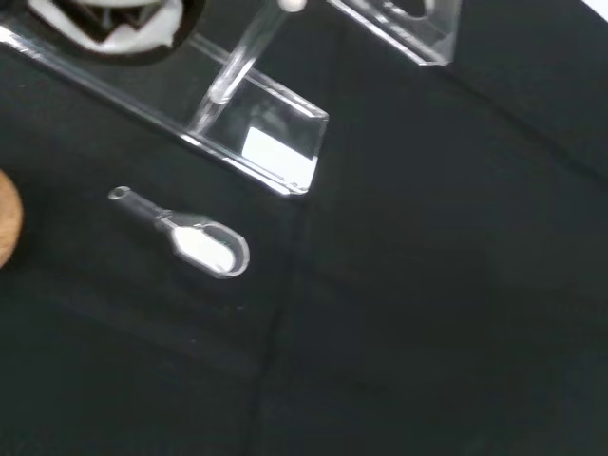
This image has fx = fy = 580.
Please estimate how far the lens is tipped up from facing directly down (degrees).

37

